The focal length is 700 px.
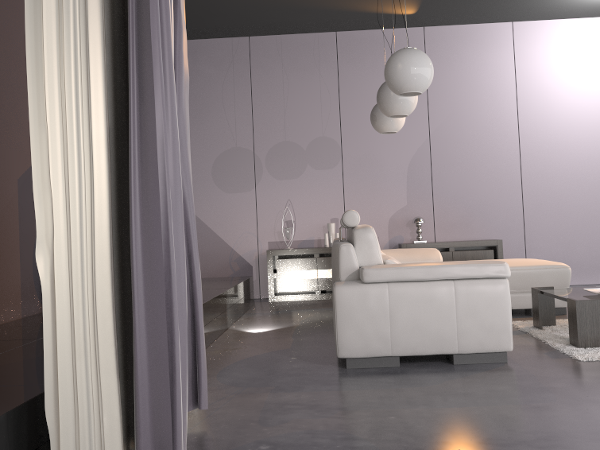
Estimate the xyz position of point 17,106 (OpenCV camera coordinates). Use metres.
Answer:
(-1.72, -0.72, 4.29)

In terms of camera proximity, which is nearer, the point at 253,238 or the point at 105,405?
the point at 105,405

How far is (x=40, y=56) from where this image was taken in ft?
6.05

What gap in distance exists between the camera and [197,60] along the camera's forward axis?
806 cm

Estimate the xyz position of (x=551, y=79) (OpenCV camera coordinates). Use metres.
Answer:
(2.83, -1.64, 7.85)

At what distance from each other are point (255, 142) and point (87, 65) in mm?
5843

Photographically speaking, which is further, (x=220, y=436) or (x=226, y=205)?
(x=226, y=205)

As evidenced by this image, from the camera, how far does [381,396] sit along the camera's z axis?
123 inches

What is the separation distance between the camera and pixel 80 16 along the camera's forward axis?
2.12 metres

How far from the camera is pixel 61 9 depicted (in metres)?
1.96

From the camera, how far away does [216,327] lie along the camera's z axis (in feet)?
16.7

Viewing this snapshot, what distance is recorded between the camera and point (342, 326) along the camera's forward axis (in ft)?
12.3

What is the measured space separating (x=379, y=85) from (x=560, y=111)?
6.74 feet

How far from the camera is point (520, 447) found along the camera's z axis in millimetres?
2330

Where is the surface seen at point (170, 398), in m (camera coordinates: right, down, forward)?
(-0.42, 0.57, 2.32)

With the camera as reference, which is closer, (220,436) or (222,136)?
(220,436)

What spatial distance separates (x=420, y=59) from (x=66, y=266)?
9.54ft

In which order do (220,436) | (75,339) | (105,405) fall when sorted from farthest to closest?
(220,436), (105,405), (75,339)

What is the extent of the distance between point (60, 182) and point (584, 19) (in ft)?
24.3

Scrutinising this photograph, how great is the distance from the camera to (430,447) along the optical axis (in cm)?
238

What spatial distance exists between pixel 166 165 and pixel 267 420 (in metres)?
1.12

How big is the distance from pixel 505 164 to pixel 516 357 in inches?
173

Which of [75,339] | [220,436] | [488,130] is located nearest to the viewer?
[75,339]
